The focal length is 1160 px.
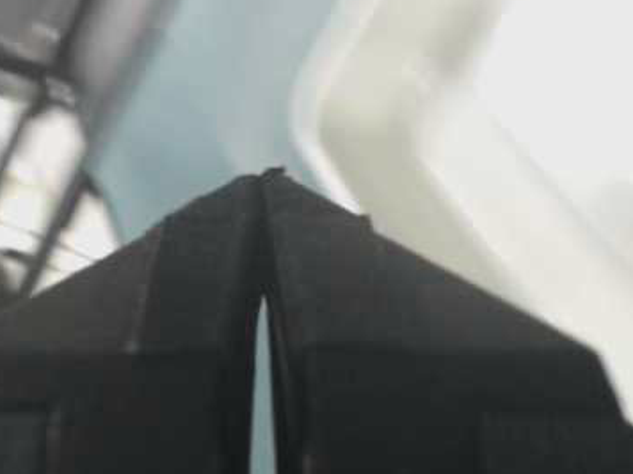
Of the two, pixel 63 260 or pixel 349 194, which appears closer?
pixel 349 194

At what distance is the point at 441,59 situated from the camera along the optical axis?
20.97 inches

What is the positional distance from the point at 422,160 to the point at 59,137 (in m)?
0.540

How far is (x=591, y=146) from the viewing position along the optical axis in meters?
0.444

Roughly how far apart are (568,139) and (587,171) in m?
0.018

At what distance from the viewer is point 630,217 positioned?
16.56 inches

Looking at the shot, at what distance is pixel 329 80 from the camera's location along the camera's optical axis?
538 millimetres

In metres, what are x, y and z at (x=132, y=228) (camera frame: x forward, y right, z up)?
(0.797, -0.128, 0.006)

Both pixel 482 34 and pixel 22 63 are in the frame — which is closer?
pixel 482 34

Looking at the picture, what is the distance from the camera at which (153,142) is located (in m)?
0.795

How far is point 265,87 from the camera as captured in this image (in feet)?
2.229

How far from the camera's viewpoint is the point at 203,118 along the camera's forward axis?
0.737 metres

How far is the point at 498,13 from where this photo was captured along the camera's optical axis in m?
0.507

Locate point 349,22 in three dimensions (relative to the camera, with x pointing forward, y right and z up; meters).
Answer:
(0.533, 0.015, 0.100)

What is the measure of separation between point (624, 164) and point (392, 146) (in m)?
0.127

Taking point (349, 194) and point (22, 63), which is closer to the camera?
point (349, 194)

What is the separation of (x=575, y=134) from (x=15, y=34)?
5.926ft

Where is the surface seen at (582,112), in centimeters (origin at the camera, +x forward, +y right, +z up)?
(45.2, 10.2, 4.8)

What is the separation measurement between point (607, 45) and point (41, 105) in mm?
689

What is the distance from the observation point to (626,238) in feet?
1.378

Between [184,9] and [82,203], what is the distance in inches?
7.47
